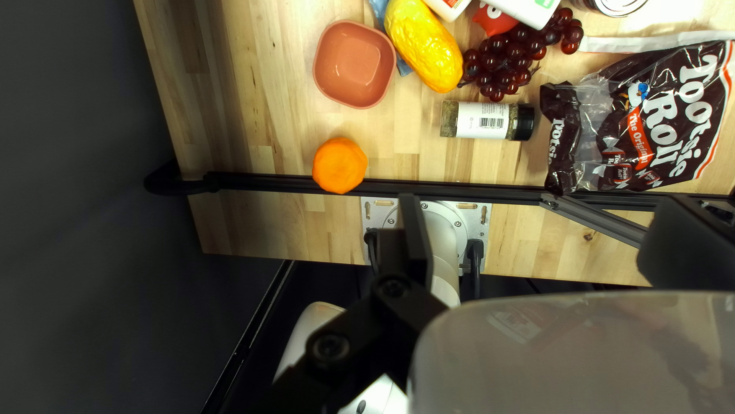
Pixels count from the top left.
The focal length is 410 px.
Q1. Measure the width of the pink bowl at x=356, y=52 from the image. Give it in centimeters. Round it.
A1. About 10 cm, judging by the image.

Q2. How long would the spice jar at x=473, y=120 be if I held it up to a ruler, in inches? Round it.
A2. I'd put the spice jar at x=473, y=120 at 4 in.

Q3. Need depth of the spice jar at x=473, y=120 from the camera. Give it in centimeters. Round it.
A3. Estimated at 47 cm.

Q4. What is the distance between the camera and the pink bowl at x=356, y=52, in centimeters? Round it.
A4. It's roughly 49 cm from the lens.

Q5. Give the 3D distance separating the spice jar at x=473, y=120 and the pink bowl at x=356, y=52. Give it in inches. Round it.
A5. They're about 6 in apart.

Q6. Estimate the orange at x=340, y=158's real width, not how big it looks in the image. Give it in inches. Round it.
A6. Somewhere near 3 in.

